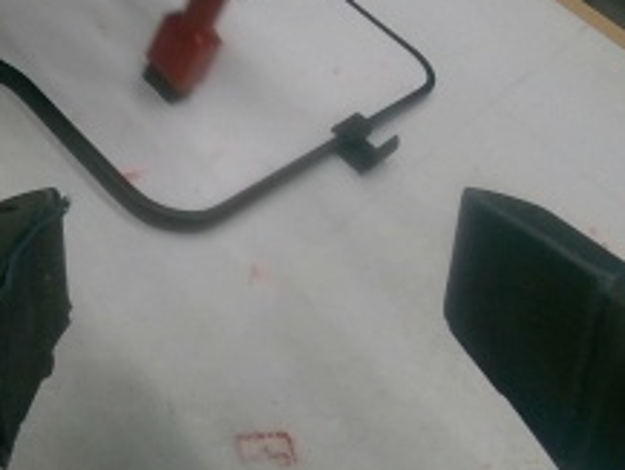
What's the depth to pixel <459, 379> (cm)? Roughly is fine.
Looks like 17 cm.
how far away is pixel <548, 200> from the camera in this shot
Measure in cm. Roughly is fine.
25 cm from the camera.
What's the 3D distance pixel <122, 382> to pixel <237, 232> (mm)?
Straight line: 55 mm.
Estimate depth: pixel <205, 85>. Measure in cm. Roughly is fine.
20 cm or so.
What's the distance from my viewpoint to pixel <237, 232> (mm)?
About 171 mm from the camera.
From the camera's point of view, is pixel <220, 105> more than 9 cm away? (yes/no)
yes
